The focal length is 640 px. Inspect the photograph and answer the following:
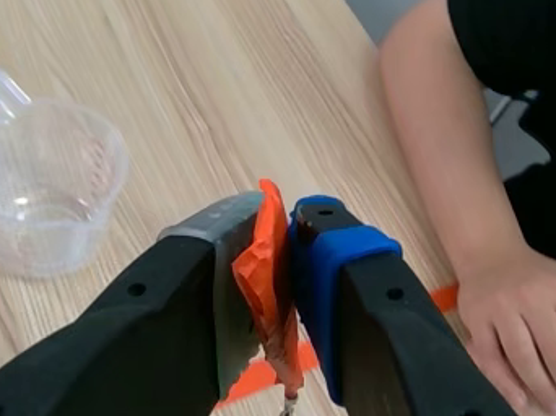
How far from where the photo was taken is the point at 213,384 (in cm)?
11.1

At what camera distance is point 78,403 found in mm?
72

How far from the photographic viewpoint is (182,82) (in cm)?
56.2

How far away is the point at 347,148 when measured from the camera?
1.859 feet

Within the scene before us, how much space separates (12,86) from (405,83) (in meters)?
0.33

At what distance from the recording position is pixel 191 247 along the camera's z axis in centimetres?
10.3

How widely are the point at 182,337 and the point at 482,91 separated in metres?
0.52

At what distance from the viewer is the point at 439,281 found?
51.0cm

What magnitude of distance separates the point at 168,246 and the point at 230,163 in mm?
424

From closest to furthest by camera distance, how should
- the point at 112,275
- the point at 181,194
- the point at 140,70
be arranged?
the point at 112,275, the point at 181,194, the point at 140,70

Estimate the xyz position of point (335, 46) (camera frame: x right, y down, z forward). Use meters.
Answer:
(0.059, -0.164, 0.643)

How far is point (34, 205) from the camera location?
0.46 metres

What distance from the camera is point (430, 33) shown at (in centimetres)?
57.3

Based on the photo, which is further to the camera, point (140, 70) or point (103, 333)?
point (140, 70)

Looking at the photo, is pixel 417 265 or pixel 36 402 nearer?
pixel 36 402

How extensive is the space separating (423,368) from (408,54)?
542mm

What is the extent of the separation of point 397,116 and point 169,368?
1.675 feet

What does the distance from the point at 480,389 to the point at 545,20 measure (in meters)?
0.53

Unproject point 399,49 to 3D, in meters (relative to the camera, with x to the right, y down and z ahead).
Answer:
(0.114, -0.149, 0.591)

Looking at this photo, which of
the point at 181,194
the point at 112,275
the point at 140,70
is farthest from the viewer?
the point at 140,70

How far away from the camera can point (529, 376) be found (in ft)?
1.29

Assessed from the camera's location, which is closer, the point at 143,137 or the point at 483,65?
the point at 143,137

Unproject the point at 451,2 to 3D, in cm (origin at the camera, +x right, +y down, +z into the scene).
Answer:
(15.9, -18.9, 57.0)
